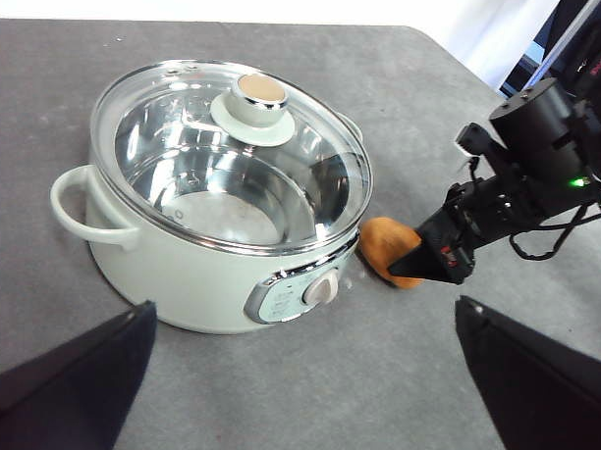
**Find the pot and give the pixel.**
(216, 197)

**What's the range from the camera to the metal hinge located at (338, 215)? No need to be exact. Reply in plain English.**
I don't see any metal hinge in this image.

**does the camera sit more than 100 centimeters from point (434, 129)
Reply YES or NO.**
NO

